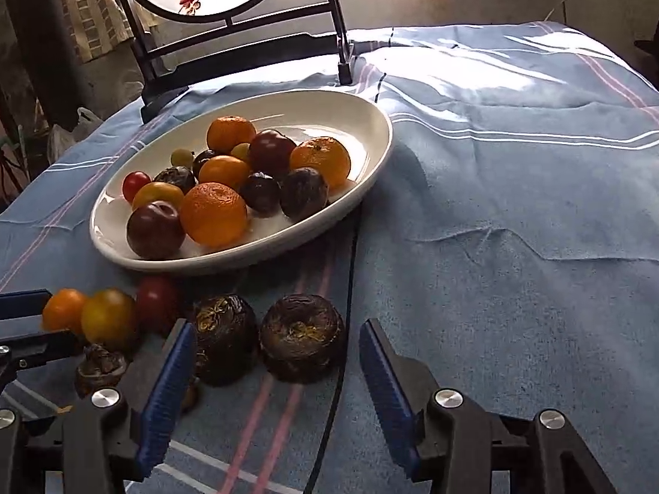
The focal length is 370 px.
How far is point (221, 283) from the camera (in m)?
0.224
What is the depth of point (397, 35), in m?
0.610
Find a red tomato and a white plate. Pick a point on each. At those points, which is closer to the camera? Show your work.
Red tomato: at (158, 297), depth ≈ 19.5 cm
White plate: at (342, 116), depth ≈ 32.4 cm
Compare the depths: 19.5 < 32.4
Answer: red tomato
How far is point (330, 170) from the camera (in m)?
0.246
